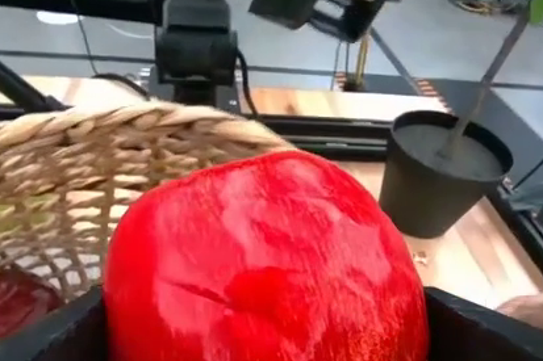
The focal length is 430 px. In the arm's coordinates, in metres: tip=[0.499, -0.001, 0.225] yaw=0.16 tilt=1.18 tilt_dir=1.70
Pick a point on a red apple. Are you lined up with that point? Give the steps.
Red apple: pixel (266, 317)
Spot straight below the gripper: (272, 301)
Error right in the image ≈ -0.005 m
Error up in the image ≈ -0.020 m
Image right, in the arm's axes = (cos(yaw), sin(yaw)) = (cos(0.16), sin(0.16)) = (0.987, 0.159)
Image up, in the arm's axes = (-sin(yaw), cos(yaw)) = (-0.159, 0.987)
Move = error right × image right + error up × image up = -0.005 × (0.987, 0.159) + (-0.020) × (-0.159, 0.987) = (-0.002, -0.021) m
Target = tip + move = (0.499, -0.001) + (-0.002, -0.021) = (0.497, -0.022) m
Distance to move = √((-0.002)² + (-0.021)²) = 0.021 m
Lined up (within 0.02 m)? 0.021 ≥ 0.02, so no
